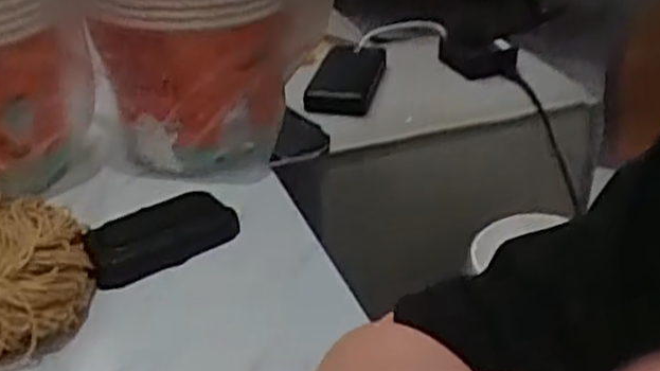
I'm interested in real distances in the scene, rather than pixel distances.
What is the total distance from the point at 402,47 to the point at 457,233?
27.2 centimetres

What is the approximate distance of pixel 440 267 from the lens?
0.89m

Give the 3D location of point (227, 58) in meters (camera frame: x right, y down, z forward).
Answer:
(-0.075, -0.092, 0.579)

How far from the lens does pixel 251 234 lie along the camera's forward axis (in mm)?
566

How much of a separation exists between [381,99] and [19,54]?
1.505ft

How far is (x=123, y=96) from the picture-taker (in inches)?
24.40

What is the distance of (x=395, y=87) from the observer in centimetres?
92.8

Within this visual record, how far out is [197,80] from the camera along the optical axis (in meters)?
0.58

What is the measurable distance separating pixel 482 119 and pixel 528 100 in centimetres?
6.2

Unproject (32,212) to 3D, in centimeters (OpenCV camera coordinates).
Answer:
(-19.7, 1.8, 52.3)

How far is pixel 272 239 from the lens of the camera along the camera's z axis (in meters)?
0.57

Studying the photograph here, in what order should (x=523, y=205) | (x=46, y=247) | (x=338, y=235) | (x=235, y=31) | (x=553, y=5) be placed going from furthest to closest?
(x=553, y=5) → (x=523, y=205) → (x=338, y=235) → (x=235, y=31) → (x=46, y=247)

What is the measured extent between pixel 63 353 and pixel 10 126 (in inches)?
7.57

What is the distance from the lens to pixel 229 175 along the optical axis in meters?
0.63

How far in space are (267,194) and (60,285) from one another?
187 millimetres

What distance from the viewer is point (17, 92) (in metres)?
0.56

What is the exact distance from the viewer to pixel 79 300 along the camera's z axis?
481 mm

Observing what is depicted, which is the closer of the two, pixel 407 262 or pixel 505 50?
pixel 407 262

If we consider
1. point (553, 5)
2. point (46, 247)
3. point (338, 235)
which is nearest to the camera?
point (46, 247)

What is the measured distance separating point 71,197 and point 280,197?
0.17 m

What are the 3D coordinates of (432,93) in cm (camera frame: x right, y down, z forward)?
(12.4, -11.0, 95.5)

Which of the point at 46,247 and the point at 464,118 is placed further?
the point at 464,118

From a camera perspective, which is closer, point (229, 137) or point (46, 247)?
point (46, 247)
